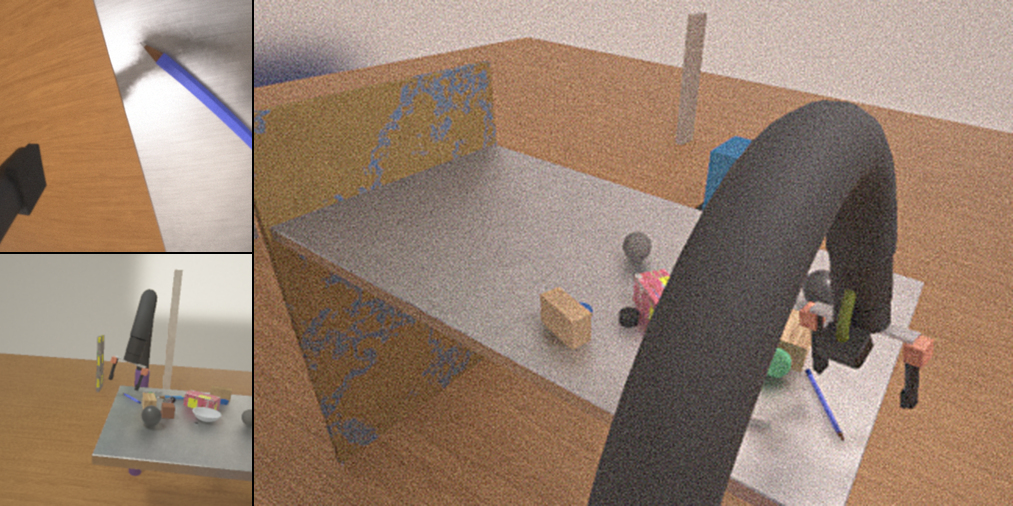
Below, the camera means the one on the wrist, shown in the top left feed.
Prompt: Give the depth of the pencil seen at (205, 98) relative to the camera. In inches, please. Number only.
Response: 5.4

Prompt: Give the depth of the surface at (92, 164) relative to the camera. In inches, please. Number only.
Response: 44.9

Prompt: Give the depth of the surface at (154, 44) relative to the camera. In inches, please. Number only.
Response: 5.4

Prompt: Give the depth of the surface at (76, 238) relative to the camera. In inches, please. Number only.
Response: 59.2

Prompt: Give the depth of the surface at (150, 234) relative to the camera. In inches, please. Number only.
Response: 50.0

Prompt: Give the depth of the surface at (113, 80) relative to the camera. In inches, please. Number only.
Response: 36.1

